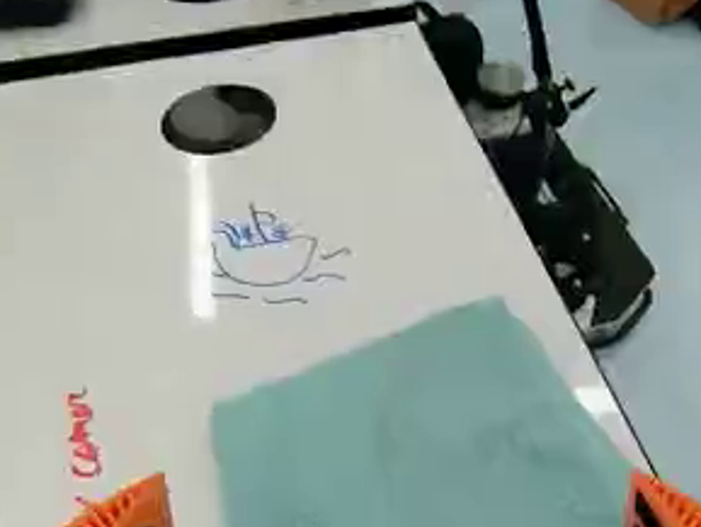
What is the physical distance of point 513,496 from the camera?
252 millimetres

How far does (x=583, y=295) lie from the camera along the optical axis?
3.771 ft

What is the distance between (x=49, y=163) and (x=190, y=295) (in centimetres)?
18.1

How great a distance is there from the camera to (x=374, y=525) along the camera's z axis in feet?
0.819

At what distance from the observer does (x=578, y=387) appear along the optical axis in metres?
0.305

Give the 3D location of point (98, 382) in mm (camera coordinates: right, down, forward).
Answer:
(-141, 68, 328)

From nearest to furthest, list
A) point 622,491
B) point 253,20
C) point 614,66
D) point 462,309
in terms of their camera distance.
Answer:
point 622,491
point 462,309
point 253,20
point 614,66

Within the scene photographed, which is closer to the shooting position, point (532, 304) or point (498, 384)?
point (498, 384)

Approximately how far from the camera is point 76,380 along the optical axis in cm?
33.0

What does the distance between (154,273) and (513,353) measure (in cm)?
23.0

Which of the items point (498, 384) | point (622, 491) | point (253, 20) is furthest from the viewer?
point (253, 20)

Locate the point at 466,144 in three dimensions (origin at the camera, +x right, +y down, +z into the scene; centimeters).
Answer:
(8.8, -8.7, 45.1)

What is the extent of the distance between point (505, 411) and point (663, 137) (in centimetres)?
165.0

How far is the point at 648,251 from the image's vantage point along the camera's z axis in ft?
4.524

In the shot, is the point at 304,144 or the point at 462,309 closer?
the point at 462,309

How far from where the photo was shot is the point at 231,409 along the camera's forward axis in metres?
0.302

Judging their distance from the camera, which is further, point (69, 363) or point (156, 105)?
point (156, 105)

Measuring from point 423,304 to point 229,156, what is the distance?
199 millimetres

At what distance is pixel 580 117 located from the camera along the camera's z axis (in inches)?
68.38

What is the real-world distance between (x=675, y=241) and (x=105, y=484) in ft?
4.739

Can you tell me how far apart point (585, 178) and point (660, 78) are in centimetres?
77.0

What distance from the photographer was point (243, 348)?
33.8cm

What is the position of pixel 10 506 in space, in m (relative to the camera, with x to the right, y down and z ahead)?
(-0.168, 0.120, 0.281)
